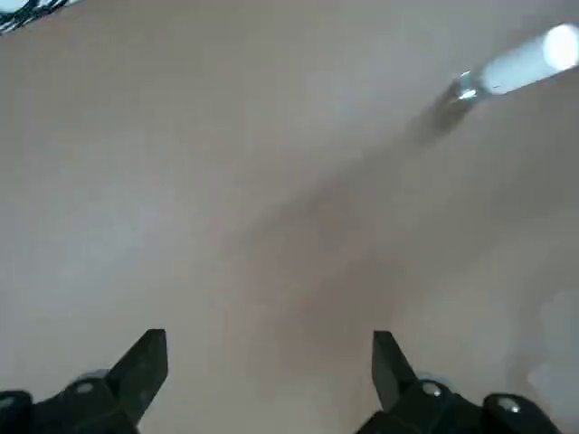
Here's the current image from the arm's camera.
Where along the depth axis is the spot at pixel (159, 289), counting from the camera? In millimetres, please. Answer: 545 millimetres.
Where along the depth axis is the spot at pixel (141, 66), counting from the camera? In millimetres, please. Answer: 527 millimetres.
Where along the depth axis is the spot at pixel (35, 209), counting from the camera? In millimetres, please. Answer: 501 millimetres.
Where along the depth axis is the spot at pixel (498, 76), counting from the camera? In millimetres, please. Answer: 557 millimetres.
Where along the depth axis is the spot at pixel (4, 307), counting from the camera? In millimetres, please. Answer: 496 millimetres.
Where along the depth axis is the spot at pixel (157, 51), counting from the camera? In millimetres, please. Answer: 531 millimetres.
